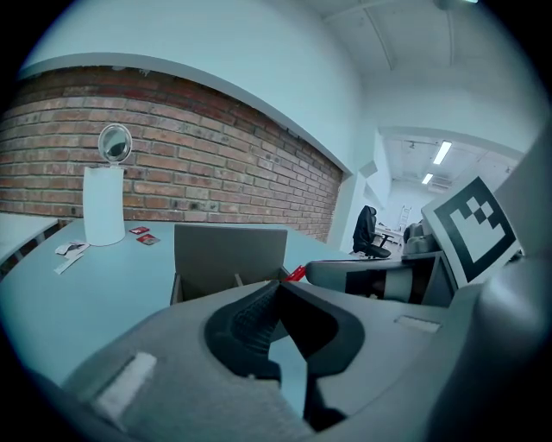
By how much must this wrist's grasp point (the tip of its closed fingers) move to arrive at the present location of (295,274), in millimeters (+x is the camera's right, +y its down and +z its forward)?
(17, 19, 56)

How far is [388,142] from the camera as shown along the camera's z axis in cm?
239.1

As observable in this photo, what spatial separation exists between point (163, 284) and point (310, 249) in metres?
0.53

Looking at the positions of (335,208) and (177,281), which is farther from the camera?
(335,208)

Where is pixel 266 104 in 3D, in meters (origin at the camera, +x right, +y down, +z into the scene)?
(-0.048, -0.570, 0.520)

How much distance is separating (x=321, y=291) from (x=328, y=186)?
134.5 centimetres

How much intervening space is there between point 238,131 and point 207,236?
668mm

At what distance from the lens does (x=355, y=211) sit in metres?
1.51

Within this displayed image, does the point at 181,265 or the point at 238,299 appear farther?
the point at 181,265

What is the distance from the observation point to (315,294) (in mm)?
80

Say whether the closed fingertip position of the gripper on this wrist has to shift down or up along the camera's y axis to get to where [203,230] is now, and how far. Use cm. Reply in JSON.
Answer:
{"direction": "up", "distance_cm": 4.2}

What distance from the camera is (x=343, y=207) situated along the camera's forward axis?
1427 millimetres

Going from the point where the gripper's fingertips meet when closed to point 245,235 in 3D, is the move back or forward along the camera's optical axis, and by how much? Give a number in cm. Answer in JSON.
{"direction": "forward", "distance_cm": 5.2}

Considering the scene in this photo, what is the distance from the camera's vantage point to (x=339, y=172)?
135.9cm

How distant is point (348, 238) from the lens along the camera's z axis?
1.55 meters

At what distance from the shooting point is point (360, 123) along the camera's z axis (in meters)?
1.21

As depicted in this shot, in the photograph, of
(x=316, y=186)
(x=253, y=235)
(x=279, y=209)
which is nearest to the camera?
(x=253, y=235)

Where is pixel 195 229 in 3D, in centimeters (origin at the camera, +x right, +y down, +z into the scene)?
(-8.9, 1.0, 12.9)

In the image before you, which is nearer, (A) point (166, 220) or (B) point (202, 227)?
(B) point (202, 227)

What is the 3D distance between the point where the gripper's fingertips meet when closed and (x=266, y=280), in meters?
0.09

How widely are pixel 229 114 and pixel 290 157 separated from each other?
0.47 metres

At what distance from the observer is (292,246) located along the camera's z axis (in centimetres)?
56.8

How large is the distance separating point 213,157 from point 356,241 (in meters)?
2.29

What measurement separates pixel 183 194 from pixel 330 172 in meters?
1.27

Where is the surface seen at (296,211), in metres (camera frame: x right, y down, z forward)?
(0.159, -0.071, 1.039)

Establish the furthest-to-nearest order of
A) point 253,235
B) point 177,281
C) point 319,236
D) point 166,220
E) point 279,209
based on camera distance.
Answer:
point 319,236 → point 279,209 → point 166,220 → point 253,235 → point 177,281

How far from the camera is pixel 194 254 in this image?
131 mm
